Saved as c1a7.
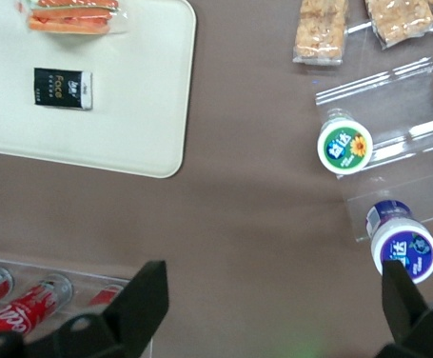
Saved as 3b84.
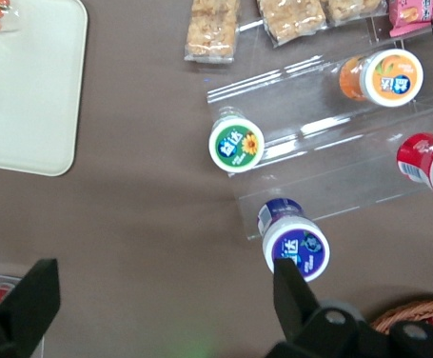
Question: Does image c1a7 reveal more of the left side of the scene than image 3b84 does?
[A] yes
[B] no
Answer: [A] yes

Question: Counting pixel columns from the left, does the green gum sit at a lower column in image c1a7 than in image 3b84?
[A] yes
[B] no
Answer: [B] no

